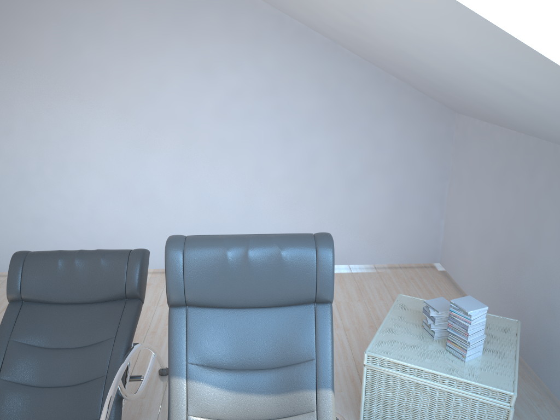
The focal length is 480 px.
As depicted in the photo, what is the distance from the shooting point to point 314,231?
15.1 feet

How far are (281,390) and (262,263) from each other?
0.53 meters

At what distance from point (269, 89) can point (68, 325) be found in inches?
99.1

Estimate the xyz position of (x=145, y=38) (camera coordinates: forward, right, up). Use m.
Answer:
(3.99, -1.11, 1.42)

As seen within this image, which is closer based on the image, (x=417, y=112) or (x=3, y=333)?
(x=3, y=333)

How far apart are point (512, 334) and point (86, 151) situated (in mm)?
3587

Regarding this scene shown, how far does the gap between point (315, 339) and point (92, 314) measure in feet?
4.24

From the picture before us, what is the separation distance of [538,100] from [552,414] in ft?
6.39

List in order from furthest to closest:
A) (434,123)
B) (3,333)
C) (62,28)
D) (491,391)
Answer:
1. (434,123)
2. (62,28)
3. (3,333)
4. (491,391)

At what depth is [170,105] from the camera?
164 inches

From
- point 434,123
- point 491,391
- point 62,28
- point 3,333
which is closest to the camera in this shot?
point 491,391

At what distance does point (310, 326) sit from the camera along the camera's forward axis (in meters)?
2.08

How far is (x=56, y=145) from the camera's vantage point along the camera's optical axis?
167 inches

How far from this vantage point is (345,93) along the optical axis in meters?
4.21

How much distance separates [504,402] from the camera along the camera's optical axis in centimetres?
230

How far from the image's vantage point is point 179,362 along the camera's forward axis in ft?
6.52

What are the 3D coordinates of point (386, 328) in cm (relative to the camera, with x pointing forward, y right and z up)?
(280, 61, -68)

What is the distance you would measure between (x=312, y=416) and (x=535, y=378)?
196 cm

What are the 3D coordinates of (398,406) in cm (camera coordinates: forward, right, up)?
(258, 63, -104)

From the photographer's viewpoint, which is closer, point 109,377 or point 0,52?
point 109,377

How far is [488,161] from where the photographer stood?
3.74 m

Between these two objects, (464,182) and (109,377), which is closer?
(109,377)

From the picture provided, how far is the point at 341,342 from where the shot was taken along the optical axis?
140 inches
